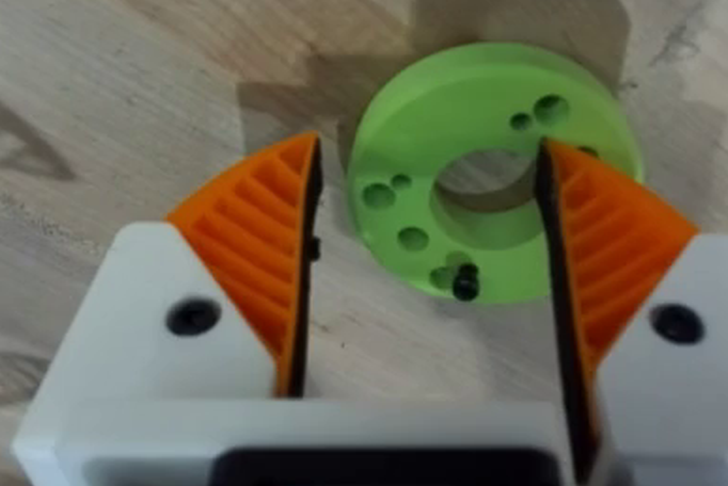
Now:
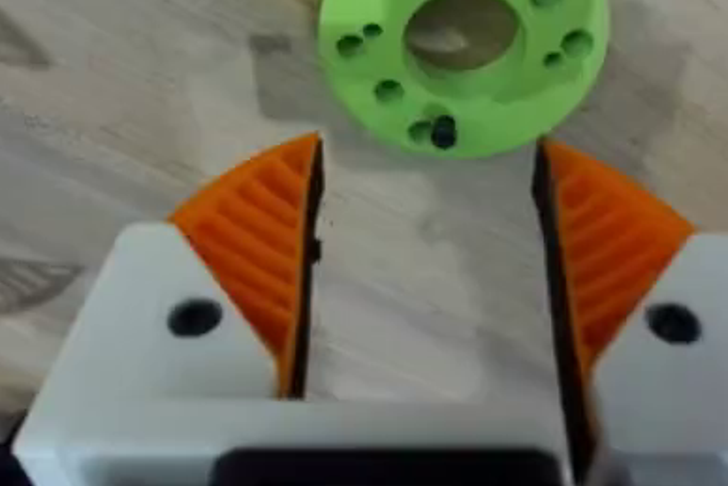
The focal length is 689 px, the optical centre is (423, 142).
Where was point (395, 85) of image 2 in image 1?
[420, 233]
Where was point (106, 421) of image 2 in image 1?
on the gripper
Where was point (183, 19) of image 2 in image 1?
[211, 147]
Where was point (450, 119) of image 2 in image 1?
[473, 268]
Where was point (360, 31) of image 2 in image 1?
[388, 180]
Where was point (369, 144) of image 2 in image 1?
[387, 273]
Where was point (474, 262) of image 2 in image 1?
[486, 392]
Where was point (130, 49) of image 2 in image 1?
[156, 170]
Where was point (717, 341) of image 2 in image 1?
on the gripper
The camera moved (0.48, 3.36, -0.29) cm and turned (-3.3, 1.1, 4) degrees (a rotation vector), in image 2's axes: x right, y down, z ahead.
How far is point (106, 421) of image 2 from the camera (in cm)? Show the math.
Same point in image 1: it moves with the camera, so can't triangulate
Estimated depth ≈ 10.8 cm
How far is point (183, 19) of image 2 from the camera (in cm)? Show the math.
Same point in image 1: (211, 147)
Lens distortion: small
With the camera's turn undone = (211, 147) rotated by (3.3, -1.1, -4) degrees = (196, 123)
Disparity in y = 123 − 19 = 104 px
Pixels from centre = 123 − 142 = -19 px
Depth = (focal length × move down − pixels from centre × move ahead) ÷ disparity = (689 × 3.36 − (-19) × (-0.29)) ÷ 104 = (2315.04 − 5.51) ÷ 104 = 2309.53 ÷ 104 = 22.2 cm
